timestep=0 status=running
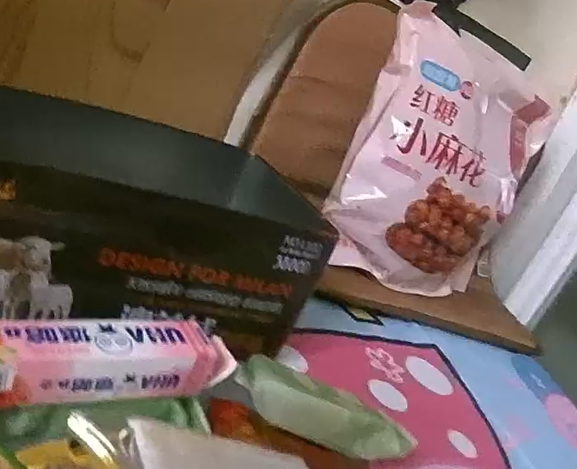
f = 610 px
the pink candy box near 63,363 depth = 19.6 cm
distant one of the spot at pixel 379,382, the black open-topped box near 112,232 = The spot at pixel 379,382
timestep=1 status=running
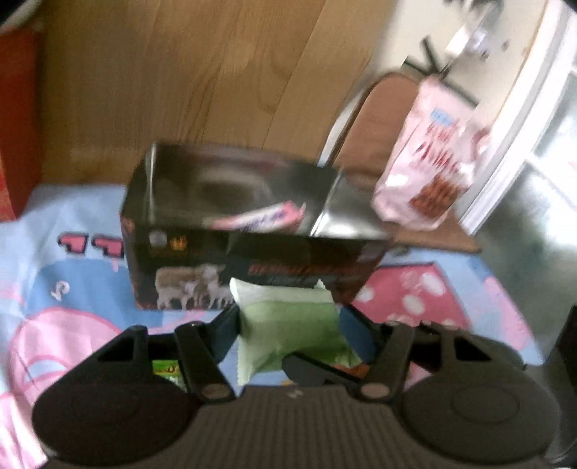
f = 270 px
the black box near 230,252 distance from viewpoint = 16.5 cm
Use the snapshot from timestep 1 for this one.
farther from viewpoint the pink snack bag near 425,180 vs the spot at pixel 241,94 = The pink snack bag near 425,180
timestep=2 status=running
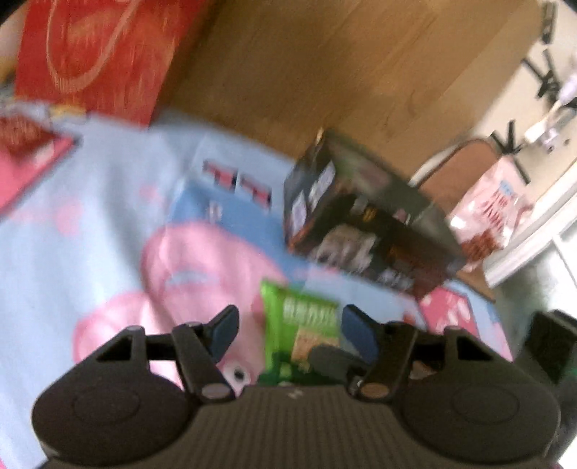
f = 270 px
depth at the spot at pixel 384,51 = 26.7 cm
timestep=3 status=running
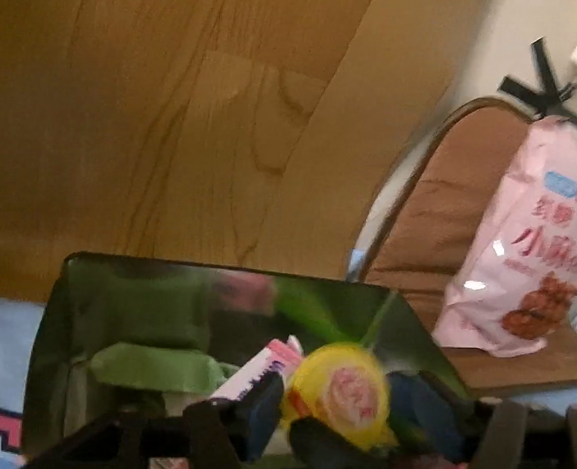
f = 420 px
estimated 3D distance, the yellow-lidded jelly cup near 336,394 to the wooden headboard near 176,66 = 21.6 cm
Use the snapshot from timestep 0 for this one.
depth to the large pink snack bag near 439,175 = 49.5 cm
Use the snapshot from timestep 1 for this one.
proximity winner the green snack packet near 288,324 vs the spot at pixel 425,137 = The green snack packet near 288,324
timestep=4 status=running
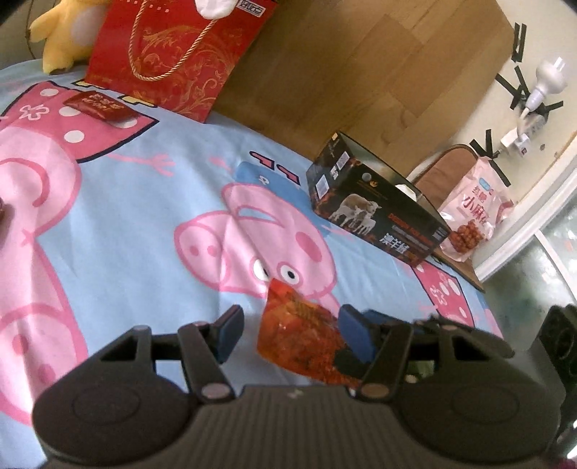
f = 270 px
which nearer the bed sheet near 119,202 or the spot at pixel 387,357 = The spot at pixel 387,357
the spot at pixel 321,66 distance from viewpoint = 37.2 cm
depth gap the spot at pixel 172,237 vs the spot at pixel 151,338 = 9.6 cm
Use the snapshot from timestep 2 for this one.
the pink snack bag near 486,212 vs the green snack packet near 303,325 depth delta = 21.7 cm
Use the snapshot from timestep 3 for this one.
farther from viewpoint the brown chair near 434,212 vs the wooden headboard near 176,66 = The brown chair
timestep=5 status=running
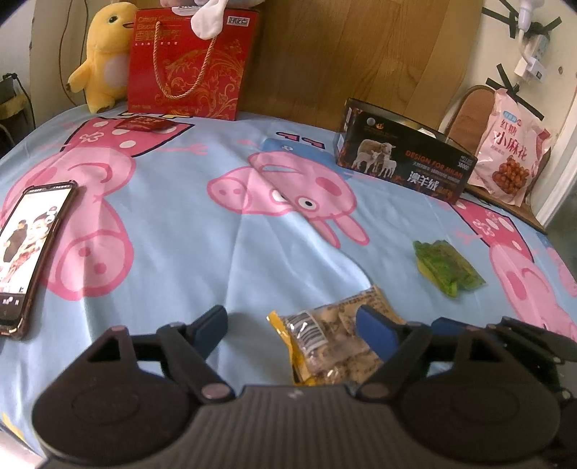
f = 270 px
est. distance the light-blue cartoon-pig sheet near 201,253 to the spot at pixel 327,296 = 9.4 cm
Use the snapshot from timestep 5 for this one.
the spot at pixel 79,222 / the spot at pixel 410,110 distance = 58.9 cm
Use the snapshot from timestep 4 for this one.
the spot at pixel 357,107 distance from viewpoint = 42.7 cm
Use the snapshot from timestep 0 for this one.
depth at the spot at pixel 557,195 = 70.2 cm
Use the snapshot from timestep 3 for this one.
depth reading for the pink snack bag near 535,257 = 31.5 cm
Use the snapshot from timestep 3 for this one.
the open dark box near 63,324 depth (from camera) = 17.1 cm
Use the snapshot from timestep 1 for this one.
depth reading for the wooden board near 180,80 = 24.5 cm
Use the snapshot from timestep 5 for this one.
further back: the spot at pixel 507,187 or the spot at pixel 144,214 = The spot at pixel 507,187
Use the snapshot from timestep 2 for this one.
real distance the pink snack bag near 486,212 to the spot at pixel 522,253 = 31.8 cm
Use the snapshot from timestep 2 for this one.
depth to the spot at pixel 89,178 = 15.8 cm
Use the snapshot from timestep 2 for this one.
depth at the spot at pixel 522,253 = 53.6 cm
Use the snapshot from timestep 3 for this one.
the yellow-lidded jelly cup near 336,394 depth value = 14.0 cm
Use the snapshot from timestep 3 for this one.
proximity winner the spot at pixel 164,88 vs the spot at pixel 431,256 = The spot at pixel 164,88
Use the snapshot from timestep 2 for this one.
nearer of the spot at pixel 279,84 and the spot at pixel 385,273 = The spot at pixel 385,273
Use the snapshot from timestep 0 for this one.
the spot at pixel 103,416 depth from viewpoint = 21.4 cm
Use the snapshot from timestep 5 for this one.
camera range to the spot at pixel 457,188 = 34.5 cm
